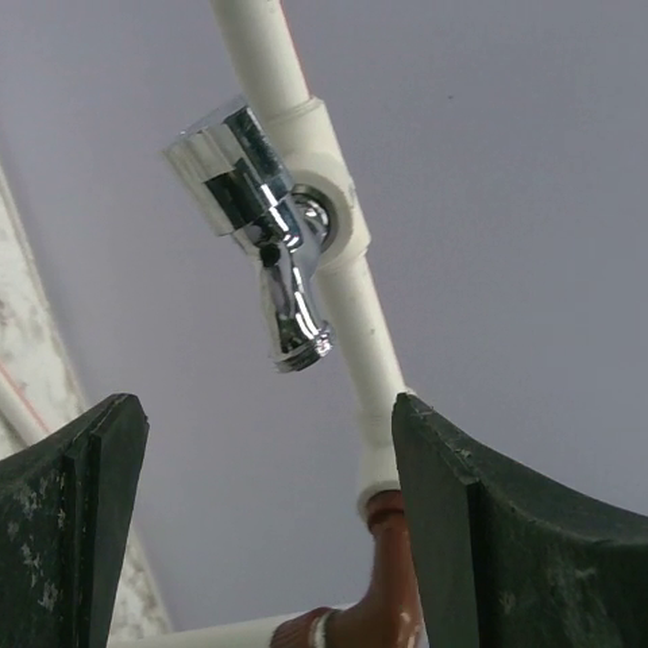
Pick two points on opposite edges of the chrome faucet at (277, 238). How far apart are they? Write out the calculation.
Physical span ≈ 6.9 cm
Opposite edges: (211, 114), (332, 342)
Span in pixels = √((332 − 211)² + (342 − 114)²) = 258 px
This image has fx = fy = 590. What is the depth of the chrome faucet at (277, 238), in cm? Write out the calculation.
Depth = focal length × physical span ÷ span in pixels = 590 × 6.9 ÷ 258 = 15.8 cm
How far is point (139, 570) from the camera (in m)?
0.715
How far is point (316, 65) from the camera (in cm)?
58.3
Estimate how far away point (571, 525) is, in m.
0.065
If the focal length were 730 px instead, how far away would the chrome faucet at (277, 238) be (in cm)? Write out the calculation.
Depth = focal length × physical span ÷ span in pixels = 730 × 6.9 ÷ 258 = 19.5 cm
